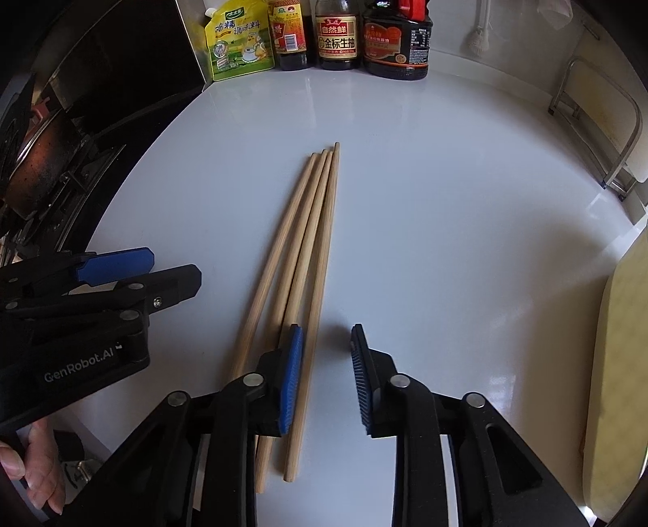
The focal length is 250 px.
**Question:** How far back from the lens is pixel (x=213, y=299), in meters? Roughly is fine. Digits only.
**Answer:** 0.15

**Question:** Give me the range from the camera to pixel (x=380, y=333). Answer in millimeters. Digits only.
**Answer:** 129

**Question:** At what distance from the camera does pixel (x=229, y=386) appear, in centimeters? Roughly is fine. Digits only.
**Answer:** 7

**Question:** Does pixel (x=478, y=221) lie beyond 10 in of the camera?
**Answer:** no

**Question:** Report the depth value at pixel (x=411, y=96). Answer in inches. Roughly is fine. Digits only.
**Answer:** 9

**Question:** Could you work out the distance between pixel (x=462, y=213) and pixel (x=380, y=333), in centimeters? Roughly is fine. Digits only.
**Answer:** 11

